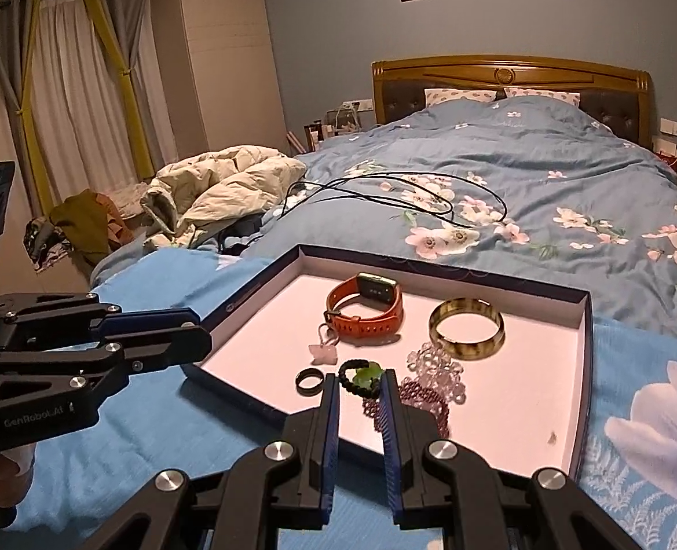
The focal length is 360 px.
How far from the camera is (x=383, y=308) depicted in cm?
31.7

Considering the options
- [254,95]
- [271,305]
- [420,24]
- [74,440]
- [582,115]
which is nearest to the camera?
[74,440]

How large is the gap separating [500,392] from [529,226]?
578 mm

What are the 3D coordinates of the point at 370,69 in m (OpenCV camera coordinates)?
(0.211, -1.490, 2.261)

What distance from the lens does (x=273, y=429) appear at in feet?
0.738

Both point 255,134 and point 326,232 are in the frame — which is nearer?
point 326,232

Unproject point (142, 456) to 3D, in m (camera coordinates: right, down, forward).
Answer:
(-0.149, 0.132, 0.211)

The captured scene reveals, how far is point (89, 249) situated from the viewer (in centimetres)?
167.5

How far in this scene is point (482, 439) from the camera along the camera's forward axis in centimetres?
18.8

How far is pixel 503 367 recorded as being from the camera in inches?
9.13

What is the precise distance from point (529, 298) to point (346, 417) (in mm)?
178

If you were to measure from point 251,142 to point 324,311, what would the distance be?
2.668 meters

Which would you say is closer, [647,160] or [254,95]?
[647,160]

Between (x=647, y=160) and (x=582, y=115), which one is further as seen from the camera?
(x=582, y=115)

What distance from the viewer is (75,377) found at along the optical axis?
103 mm

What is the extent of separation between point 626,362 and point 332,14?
2.826 meters

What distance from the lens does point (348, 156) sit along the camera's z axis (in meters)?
1.298

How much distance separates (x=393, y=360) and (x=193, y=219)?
28.12 inches

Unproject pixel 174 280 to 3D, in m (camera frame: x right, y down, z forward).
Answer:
(-0.223, 0.005, 0.446)

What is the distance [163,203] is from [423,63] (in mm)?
1952

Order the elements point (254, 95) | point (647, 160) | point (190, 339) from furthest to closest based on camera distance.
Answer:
point (254, 95), point (647, 160), point (190, 339)

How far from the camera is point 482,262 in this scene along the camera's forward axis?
553 millimetres

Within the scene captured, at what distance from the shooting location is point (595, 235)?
596 millimetres
